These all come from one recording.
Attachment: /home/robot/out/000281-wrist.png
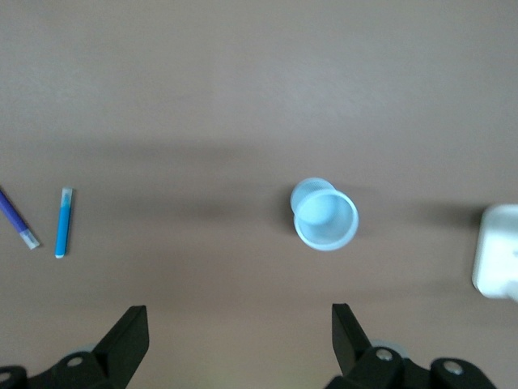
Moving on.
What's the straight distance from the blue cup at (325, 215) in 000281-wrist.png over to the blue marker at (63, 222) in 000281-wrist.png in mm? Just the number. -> 461
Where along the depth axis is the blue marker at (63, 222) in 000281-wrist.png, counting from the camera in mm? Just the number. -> 550
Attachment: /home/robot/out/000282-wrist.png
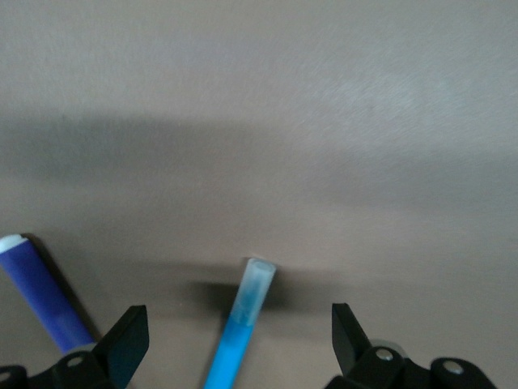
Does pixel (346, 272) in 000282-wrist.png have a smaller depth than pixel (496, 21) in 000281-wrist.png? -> yes
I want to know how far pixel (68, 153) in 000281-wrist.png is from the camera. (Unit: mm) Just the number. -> 532
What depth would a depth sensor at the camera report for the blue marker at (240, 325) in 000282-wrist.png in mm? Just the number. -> 171
